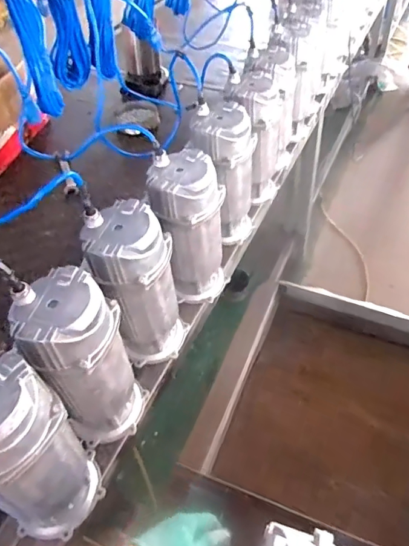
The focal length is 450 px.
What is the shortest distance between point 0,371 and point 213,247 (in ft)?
1.471

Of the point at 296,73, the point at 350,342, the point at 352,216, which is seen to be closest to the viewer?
the point at 350,342

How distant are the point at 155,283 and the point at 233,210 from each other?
349 millimetres

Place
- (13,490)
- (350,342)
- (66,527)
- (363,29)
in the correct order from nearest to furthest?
(13,490) → (66,527) → (350,342) → (363,29)

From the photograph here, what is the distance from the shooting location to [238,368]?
84.9 centimetres

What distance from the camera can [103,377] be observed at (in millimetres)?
656

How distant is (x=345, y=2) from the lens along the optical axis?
4.573ft

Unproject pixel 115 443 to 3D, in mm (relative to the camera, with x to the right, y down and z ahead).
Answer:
(-146, 281, 775)

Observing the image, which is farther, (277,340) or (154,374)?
(277,340)

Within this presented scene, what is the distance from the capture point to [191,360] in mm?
1798

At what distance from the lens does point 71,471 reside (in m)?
0.615

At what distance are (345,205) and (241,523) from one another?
6.517 feet

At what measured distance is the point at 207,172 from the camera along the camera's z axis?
0.773 meters

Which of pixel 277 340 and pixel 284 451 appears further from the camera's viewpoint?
pixel 277 340

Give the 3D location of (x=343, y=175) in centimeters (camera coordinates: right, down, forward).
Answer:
(78.3, -54.5, 248.9)

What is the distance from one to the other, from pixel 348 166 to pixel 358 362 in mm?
1835

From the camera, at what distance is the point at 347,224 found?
2342 mm

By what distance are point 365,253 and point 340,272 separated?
0.232 meters

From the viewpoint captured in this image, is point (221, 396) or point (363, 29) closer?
point (221, 396)

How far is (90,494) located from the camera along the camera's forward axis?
0.725 m

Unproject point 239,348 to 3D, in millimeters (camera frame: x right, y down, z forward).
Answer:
(67, 144, 874)

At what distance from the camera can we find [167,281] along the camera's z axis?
0.751 meters

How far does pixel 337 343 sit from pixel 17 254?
0.739 meters
